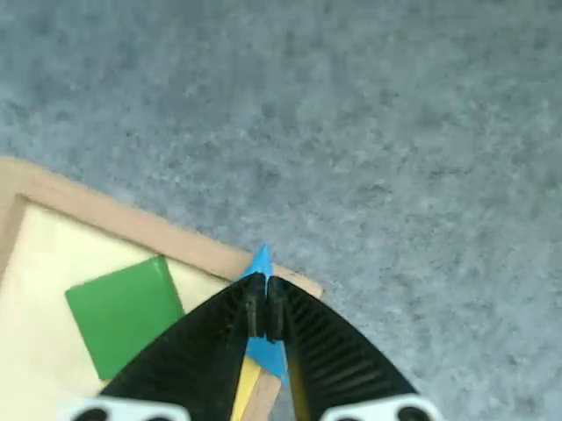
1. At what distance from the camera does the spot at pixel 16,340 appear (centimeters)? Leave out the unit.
15.0
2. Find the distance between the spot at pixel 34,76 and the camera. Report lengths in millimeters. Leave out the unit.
140
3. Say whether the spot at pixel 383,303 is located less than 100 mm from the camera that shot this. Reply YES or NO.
NO.
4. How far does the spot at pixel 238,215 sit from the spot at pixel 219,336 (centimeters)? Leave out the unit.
6.0
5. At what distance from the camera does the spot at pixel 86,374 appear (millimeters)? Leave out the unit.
152
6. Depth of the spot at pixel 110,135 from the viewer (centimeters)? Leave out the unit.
14.3
